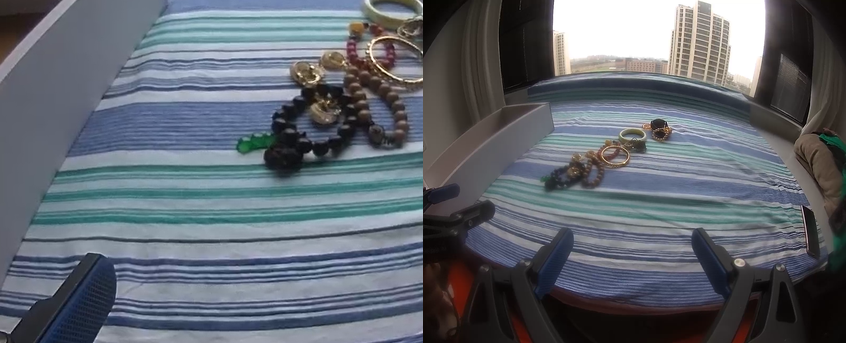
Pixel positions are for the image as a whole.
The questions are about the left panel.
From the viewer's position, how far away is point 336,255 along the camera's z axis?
229 millimetres

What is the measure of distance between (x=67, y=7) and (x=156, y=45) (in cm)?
12.7

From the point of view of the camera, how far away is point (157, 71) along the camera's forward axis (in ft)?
1.17

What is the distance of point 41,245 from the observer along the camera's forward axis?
26.0cm

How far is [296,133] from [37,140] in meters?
0.19

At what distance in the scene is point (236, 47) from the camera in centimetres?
36.9

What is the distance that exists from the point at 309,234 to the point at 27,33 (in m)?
0.42

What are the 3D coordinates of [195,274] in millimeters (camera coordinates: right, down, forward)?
(-11, 63, 235)

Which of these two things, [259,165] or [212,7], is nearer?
[259,165]

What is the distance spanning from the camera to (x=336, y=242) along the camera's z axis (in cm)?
23.4

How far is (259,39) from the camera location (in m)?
0.37

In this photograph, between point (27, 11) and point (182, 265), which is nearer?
point (182, 265)

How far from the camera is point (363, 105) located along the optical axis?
29.1cm

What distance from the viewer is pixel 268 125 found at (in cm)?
30.2

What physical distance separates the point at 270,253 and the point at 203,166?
0.272ft

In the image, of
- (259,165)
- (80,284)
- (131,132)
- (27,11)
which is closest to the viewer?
(80,284)

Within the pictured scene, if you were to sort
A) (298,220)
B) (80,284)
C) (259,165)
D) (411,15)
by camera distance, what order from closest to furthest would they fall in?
(80,284), (298,220), (259,165), (411,15)

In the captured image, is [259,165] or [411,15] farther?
[411,15]

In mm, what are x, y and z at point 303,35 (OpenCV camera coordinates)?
(90, -136, 370)

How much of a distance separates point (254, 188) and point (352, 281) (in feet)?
0.30

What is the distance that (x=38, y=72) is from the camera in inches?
9.99

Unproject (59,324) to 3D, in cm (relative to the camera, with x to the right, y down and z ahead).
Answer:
(-3.7, 3.6, 8.3)
